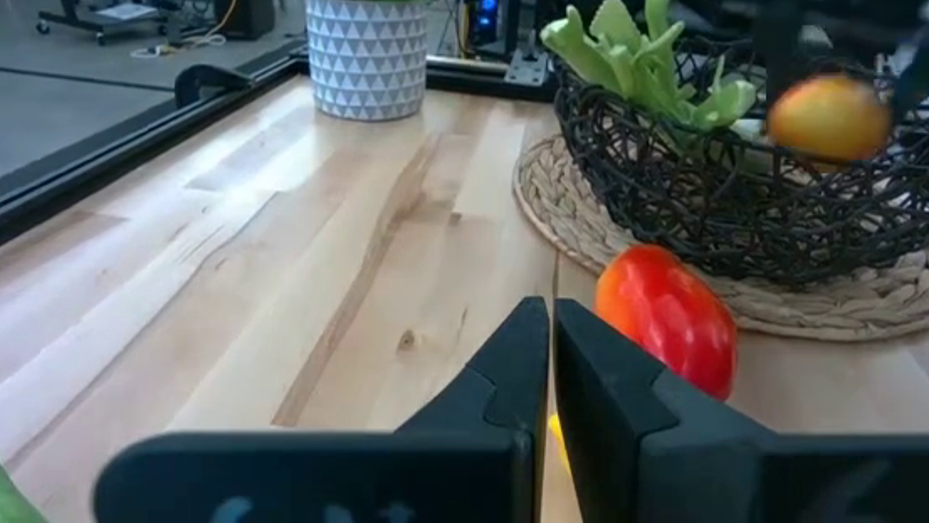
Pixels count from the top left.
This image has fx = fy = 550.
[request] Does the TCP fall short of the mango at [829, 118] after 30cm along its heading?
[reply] No.
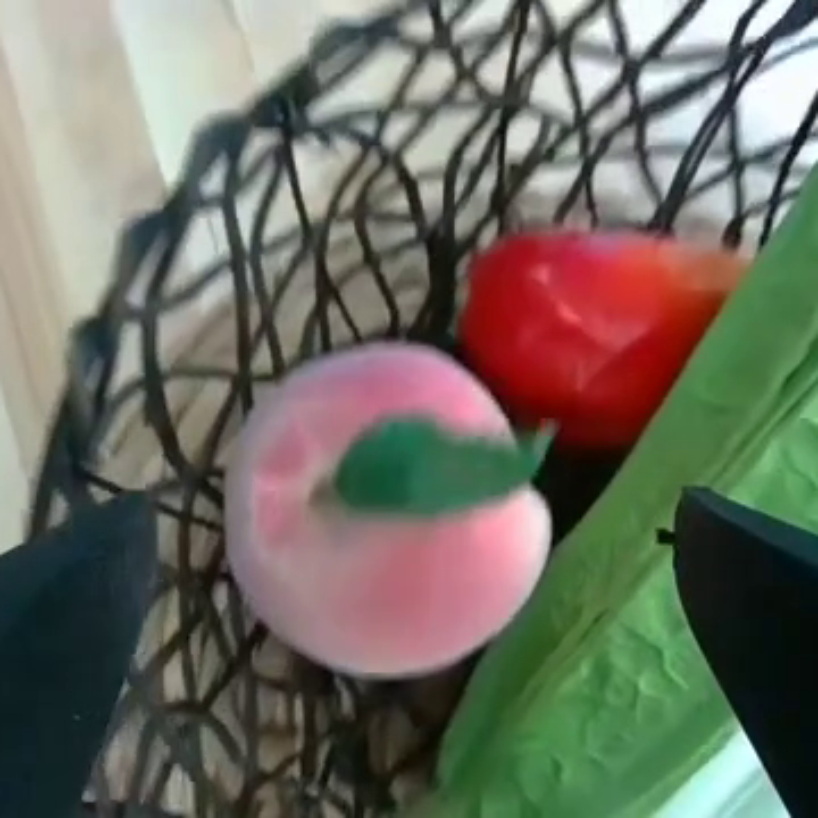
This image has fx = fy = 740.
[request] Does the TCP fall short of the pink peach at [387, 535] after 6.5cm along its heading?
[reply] No.
